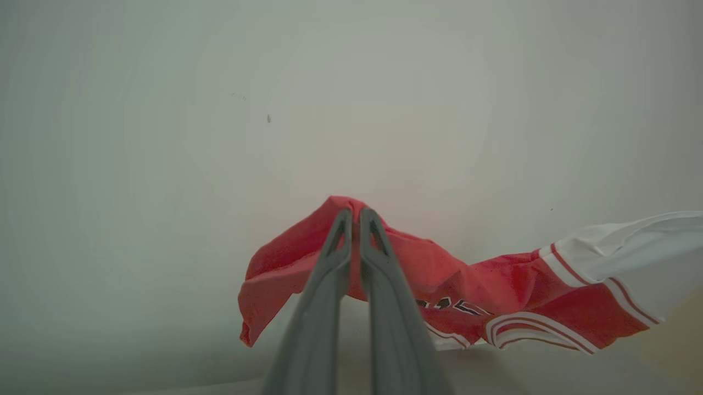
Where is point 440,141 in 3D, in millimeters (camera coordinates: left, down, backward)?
(-123, -66, -363)

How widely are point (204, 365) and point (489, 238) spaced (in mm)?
474

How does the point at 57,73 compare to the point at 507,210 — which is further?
the point at 507,210

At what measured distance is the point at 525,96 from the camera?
39.1cm

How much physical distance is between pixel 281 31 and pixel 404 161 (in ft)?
0.67

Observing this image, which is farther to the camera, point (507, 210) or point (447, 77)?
point (507, 210)

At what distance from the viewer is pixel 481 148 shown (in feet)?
1.28

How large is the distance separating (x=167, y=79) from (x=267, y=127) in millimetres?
97

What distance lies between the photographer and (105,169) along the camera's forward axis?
0.25 m

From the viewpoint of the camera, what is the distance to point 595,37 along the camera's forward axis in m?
0.42

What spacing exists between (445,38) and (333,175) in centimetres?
21.3

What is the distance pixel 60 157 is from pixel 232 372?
33.2 centimetres

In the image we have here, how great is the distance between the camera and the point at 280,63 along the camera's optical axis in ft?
0.88

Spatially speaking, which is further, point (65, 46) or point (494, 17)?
point (494, 17)

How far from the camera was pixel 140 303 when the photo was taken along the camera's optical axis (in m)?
0.29

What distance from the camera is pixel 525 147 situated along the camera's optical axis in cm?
42.4

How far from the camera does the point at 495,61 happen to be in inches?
13.86

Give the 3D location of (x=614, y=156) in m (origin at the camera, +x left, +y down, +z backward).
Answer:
(-0.543, -0.068, -0.526)

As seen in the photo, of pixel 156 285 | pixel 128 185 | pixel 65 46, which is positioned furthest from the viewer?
pixel 156 285

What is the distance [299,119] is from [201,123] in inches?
3.79

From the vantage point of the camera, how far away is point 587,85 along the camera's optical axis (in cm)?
43.4

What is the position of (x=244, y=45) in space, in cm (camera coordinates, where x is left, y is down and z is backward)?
(10.0, -13.7, -25.2)

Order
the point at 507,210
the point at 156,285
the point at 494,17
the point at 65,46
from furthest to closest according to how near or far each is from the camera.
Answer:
the point at 507,210 → the point at 494,17 → the point at 156,285 → the point at 65,46
